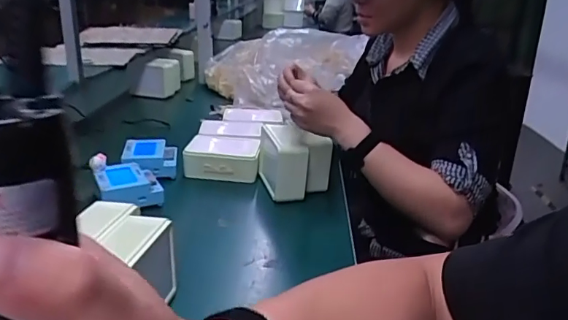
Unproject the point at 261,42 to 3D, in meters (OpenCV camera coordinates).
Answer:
(-0.068, -0.359, 1.496)

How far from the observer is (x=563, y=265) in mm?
292

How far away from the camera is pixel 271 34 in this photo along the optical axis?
140.8cm

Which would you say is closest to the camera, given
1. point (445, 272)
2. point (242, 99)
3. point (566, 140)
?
point (445, 272)

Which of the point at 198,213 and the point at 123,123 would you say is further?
the point at 123,123

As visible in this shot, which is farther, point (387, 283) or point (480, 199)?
point (480, 199)

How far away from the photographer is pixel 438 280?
34.4cm

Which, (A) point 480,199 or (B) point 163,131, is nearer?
(A) point 480,199

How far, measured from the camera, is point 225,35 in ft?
8.43

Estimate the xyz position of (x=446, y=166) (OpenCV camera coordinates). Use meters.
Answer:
(0.241, 0.010, 0.724)

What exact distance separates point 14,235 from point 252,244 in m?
0.60

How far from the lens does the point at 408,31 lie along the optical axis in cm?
84.8

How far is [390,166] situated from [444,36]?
0.750ft

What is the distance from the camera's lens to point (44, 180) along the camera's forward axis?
144mm

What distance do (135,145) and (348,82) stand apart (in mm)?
452

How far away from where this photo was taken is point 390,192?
2.501ft

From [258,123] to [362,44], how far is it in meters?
0.60

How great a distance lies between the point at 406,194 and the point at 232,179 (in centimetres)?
33.0

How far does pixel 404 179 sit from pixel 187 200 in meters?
0.36

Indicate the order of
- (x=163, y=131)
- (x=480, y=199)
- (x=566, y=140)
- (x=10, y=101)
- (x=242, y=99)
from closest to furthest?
(x=10, y=101)
(x=480, y=199)
(x=163, y=131)
(x=242, y=99)
(x=566, y=140)

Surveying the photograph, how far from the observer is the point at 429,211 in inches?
29.02

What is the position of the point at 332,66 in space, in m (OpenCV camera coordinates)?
(0.139, -0.269, 1.401)

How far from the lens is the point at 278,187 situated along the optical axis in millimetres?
836
